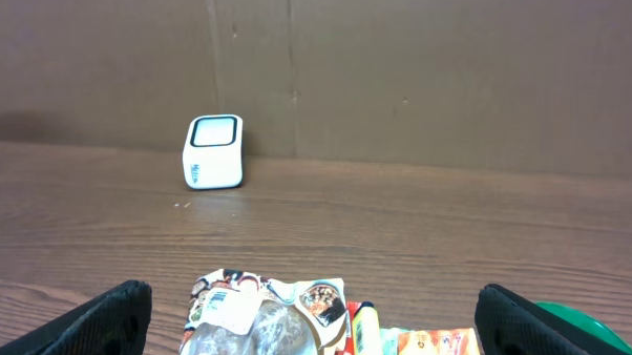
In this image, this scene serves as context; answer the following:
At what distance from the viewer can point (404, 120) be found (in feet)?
1.915

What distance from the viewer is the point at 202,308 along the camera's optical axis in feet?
0.942

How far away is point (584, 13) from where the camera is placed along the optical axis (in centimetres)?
46.9

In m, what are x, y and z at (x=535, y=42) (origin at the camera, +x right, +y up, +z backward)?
(0.324, 0.198, -0.495)

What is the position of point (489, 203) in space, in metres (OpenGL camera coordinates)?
(0.251, -0.037, -0.491)

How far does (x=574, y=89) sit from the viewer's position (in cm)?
51.2

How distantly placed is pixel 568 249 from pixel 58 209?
2.245ft

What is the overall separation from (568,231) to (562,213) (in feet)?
0.142

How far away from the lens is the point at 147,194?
53.4 centimetres

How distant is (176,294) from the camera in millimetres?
343

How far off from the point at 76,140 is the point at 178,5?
1.361 feet

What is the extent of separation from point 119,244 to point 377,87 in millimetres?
444

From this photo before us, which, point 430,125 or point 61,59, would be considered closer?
point 430,125

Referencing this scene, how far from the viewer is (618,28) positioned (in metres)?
0.470

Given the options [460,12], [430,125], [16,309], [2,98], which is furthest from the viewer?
[2,98]

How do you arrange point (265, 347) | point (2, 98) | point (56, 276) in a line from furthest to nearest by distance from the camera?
point (2, 98), point (56, 276), point (265, 347)

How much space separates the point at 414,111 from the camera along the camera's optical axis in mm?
574

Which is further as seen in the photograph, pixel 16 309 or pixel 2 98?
pixel 2 98

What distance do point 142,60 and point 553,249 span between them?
0.721 meters

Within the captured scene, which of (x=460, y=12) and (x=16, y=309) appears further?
(x=460, y=12)

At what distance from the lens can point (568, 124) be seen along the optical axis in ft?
1.751

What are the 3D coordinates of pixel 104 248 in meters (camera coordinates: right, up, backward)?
(-0.258, -0.087, -0.413)
